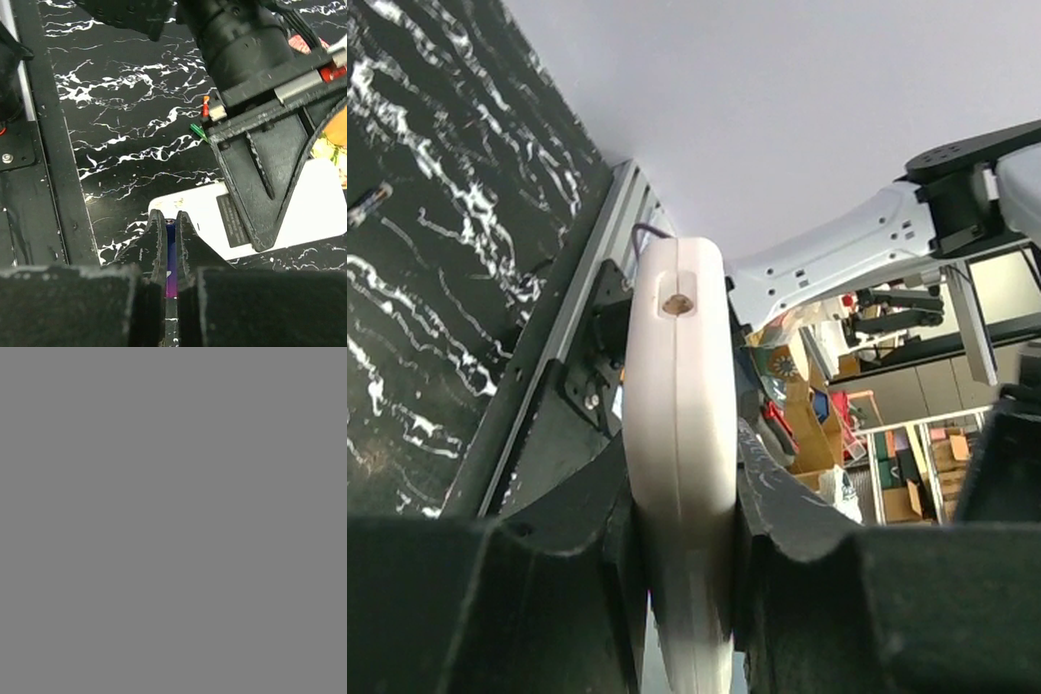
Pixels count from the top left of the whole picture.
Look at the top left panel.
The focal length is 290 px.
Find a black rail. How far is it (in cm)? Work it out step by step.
Location: (55, 162)
Edge pixels: (40, 135), (67, 129)
Size in pixels = sqrt((67 - 40)^2 + (135 - 129)^2) = 28 px
Physical size ≈ 4.2 cm
Depth = focal length * physical size / size in pixels = 290 * 4.2 / 28 = 43.5 cm
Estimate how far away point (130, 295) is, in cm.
3.6
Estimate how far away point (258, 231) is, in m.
0.189
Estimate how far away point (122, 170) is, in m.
0.452
